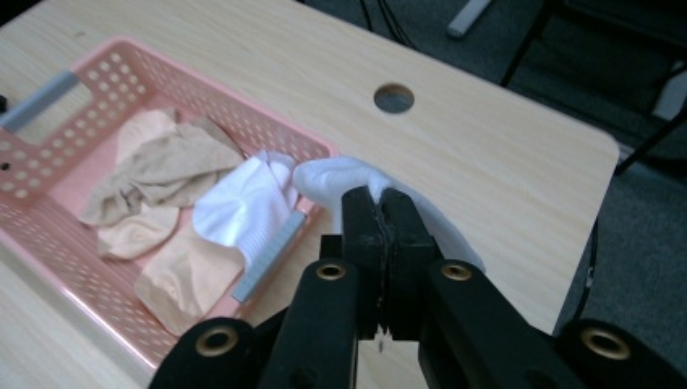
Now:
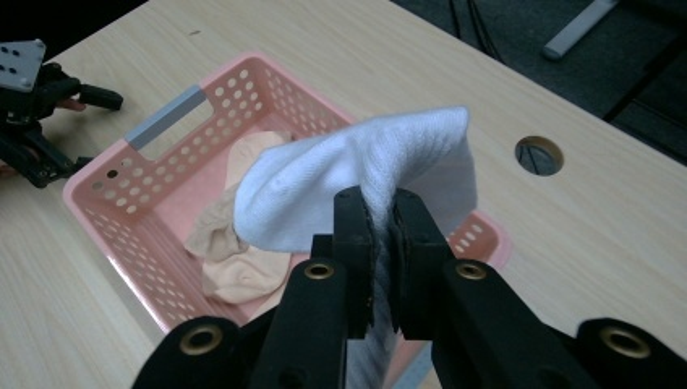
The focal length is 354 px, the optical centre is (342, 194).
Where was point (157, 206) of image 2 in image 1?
[51, 190]
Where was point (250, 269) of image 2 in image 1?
[142, 228]
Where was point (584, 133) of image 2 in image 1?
[430, 76]
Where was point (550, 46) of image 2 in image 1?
[452, 26]
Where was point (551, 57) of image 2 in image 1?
[455, 36]
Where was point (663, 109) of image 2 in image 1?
[553, 70]
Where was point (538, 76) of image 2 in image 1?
[446, 54]
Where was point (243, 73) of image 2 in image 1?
[115, 57]
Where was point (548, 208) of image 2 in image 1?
[402, 139]
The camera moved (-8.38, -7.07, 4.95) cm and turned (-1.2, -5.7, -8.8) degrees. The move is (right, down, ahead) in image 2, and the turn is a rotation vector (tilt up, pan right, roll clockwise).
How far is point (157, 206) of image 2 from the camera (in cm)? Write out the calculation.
Match in image 1: (51, 190)
Lens distortion: small
Corrected for the turn = (51, 190) rotated by (1.2, 5.7, 8.8) degrees = (109, 144)
Disparity in y = 144 - 206 = -62 px
Pixels from centre = 144 - 194 = -50 px
Depth = (focal length * move down - pixels from centre * move ahead) / disparity = (354 * (-7.07) - (-50) * 4.95) / (-62) = (-2502.78 - (-247.5)) / (-62) = -2255.28 / (-62) = 36.4 cm
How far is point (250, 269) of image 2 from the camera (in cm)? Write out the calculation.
Match in image 1: (142, 228)
Lens distortion: small
Corrected for the turn = (142, 228) rotated by (1.2, 5.7, 8.8) degrees = (184, 192)
Disparity in y = 192 - 269 = -77 px
Pixels from centre = 192 - 194 = -2 px
Depth = (focal length * move down - pixels from centre * move ahead) / disparity = (354 * (-7.07) - (-2) * 4.95) / (-77) = (-2502.78 - (-9.9)) / (-77) = -2492.88 / (-77) = 32.4 cm
